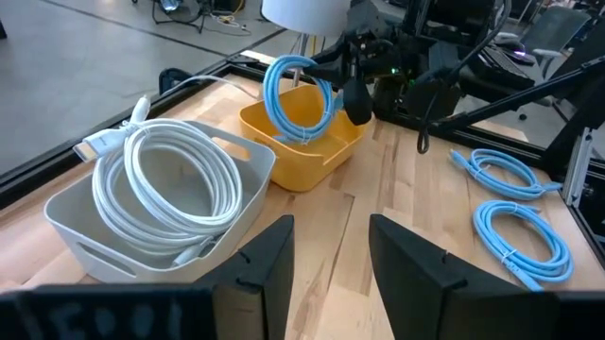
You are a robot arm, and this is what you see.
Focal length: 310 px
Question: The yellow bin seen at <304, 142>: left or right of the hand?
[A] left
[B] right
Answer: A

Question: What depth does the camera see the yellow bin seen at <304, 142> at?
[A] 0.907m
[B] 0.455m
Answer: B

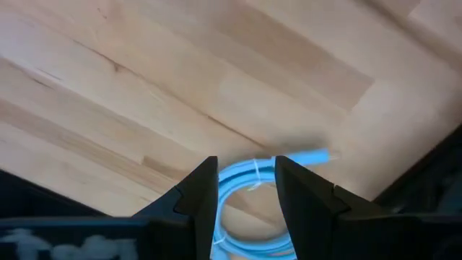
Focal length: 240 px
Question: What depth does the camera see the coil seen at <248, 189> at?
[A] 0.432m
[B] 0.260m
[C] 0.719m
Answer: B

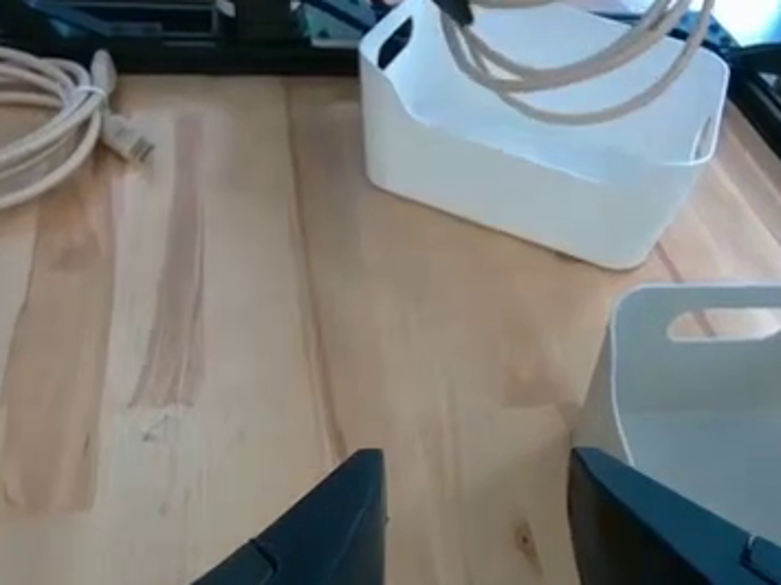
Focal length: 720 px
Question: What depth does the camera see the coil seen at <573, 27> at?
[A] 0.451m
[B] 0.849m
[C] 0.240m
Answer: A

